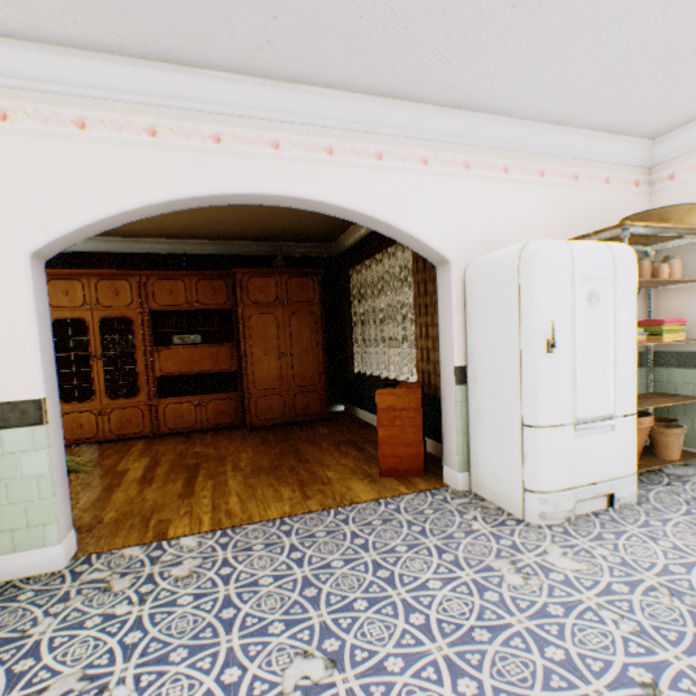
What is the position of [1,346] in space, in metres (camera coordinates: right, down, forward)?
(-2.11, 0.00, 2.65)

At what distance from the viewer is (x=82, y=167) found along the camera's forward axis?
2.79 meters

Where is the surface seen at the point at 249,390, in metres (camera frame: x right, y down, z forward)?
(-1.58, 0.71, 6.80)

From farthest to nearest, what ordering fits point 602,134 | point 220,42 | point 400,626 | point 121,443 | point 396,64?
point 121,443
point 602,134
point 396,64
point 220,42
point 400,626

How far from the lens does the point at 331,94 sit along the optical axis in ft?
10.3

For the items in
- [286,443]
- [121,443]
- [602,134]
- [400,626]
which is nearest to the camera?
[400,626]

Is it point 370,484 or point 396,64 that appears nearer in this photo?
point 396,64

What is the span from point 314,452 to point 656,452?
3.64m

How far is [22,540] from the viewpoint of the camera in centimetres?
267

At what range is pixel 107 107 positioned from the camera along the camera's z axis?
2.83m

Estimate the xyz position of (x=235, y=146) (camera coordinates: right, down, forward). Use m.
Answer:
(-0.78, -1.41, 3.07)

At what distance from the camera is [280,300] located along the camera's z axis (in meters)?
6.95

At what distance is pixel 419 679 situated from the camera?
1.62 meters

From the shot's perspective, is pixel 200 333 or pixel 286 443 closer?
pixel 286 443

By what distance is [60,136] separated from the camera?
2.76 metres

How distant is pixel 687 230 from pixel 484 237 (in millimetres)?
1753

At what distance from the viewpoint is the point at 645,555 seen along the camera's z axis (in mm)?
2388

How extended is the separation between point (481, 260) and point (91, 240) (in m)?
6.27

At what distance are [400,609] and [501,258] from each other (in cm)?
245

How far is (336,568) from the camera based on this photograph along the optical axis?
8.18ft

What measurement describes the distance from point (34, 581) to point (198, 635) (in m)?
1.36

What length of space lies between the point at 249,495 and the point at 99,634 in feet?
5.95
